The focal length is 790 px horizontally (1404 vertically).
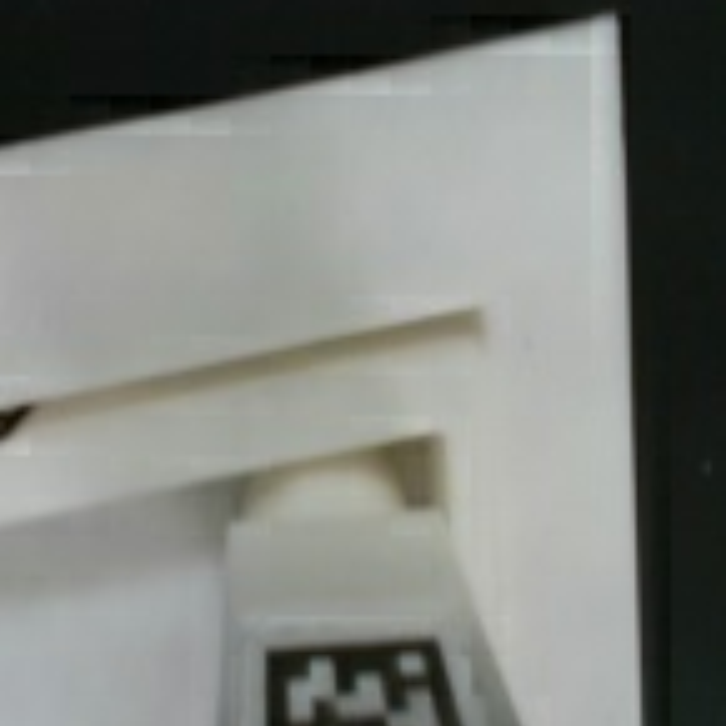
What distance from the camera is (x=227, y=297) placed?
0.11 meters

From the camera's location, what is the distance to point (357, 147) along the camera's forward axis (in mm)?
110

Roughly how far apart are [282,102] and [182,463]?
3.3 cm

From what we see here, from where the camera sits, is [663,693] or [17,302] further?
[663,693]

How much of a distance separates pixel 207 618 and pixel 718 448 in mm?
96

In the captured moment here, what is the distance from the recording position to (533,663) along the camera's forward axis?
12.0cm

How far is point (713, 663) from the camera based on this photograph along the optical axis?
6.07 inches

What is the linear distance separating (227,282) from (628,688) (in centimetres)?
6.9

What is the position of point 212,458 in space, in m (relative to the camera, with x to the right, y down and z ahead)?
(-0.022, 0.008, 0.114)

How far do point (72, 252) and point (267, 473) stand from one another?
3.3 cm

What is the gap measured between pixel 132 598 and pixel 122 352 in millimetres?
42

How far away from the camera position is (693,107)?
0.470 feet

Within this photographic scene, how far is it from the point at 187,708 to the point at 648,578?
3.45 inches

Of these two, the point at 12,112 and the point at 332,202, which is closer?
the point at 332,202

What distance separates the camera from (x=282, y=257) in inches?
4.39

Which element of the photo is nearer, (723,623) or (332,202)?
(332,202)

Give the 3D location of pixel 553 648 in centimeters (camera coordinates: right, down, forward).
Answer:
(2.9, 2.4, 12.0)

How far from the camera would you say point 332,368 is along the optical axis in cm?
11.4

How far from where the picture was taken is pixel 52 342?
11.1 cm

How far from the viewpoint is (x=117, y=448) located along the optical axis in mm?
113

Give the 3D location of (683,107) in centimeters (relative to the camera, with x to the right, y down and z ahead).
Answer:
(5.6, -2.5, 14.3)
